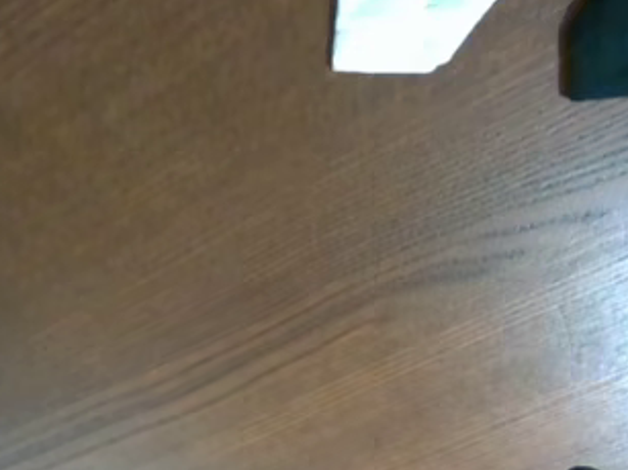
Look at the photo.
Depth of the spot at <624, 144> from the viewer?
~10.8 inches
How far back from the lens is the spot at <254, 450>?
~12.6 inches
does the spot at <70, 201> sit further than 22 inches away from the lens
True or false?
False
